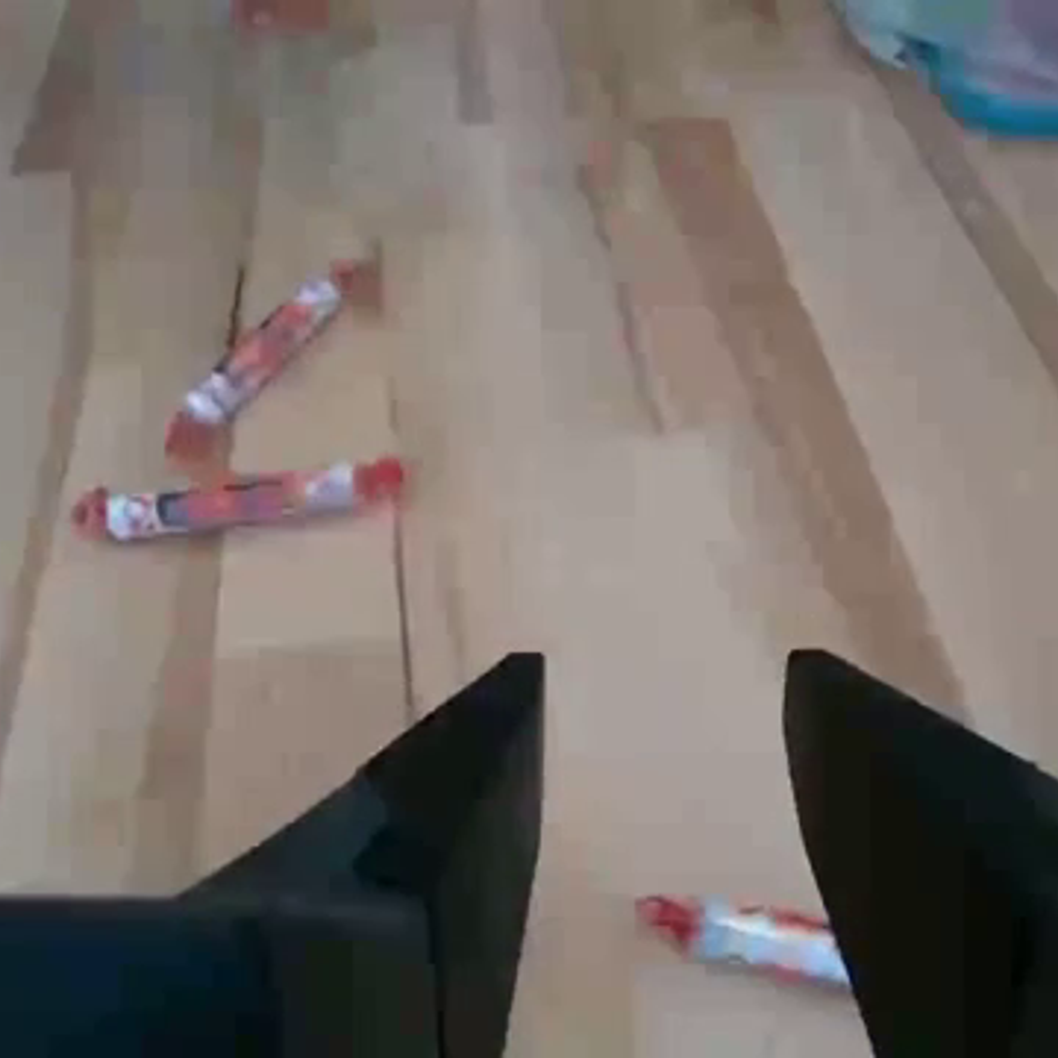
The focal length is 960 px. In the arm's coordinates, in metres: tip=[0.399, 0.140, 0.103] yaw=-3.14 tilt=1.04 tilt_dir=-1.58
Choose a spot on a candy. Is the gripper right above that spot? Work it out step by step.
Candy: pixel (759, 938)
Going straight down, the gripper lands at: (629, 955)
Gap right in the image ≈ 0.026 m
Gap up in the image ≈ 0.001 m
Image right, in the arm's axes = (cos(yaw), sin(yaw)) = (cos(-3.14), sin(-3.14)) = (-1.000, -0.002)
Image up, in the arm's axes = (-sin(yaw), cos(yaw)) = (0.002, -1.000)
Move = gap right × image right + gap up × image up = 0.026 × (-1.000, -0.002) + 0.001 × (0.002, -1.000) = (-0.026, -0.001) m
New position = tip + move = (0.399, 0.140) + (-0.026, -0.001) = (0.373, 0.139) m
Distance to move = √((-0.026)² + (-0.001)²) = 0.026 m
Lined up (within 0.02 m)? 0.026 ≥ 0.02, so no
